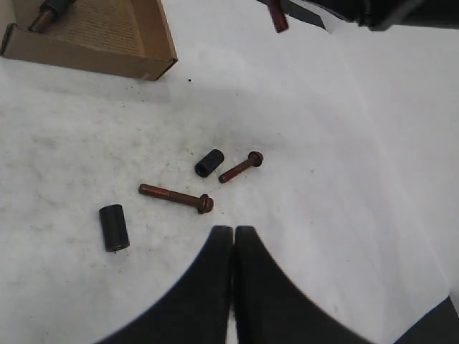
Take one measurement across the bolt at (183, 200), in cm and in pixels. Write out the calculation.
Real span ≈ 7.4 cm
Edges: (139, 193), (213, 205)
Span in pixels = √((213 - 139)² + (205 - 193)²) = 75 px
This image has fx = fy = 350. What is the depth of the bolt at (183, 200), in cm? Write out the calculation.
Distance from the camera = focal length × real span / span in pixels = 350 × 7.4 / 75 = 34.5 cm
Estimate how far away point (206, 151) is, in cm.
40.3
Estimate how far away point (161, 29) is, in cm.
38.5
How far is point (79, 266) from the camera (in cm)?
26.3
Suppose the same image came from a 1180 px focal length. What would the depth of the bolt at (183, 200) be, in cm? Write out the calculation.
Distance from the camera = focal length × real span / span in pixels = 1180 × 7.4 / 75 = 116.4 cm
